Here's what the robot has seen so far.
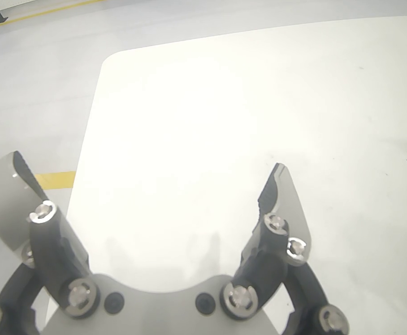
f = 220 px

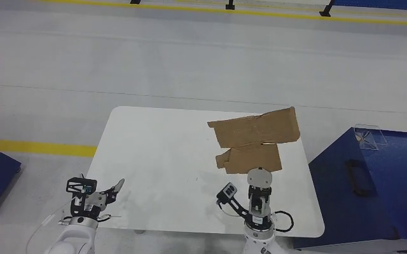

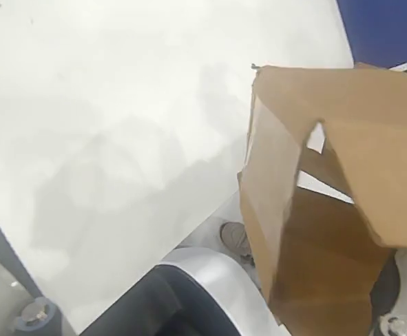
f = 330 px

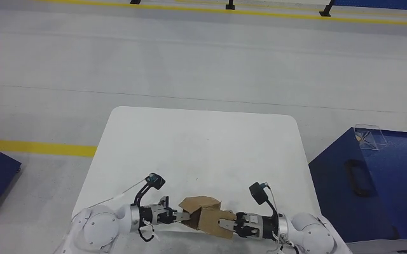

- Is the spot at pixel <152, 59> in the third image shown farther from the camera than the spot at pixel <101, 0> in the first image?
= No
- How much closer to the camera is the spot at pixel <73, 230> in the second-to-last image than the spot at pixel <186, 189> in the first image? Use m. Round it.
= 0.07
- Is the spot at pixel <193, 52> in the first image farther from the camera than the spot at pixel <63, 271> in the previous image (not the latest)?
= Yes
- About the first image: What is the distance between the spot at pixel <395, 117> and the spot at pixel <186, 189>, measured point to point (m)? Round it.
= 0.35
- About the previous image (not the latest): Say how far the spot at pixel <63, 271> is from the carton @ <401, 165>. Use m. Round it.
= 0.21
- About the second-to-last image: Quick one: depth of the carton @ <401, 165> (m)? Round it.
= 0.09
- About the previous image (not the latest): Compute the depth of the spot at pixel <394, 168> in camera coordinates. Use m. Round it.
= 0.09
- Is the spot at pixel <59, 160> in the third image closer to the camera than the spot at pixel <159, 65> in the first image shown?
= Yes
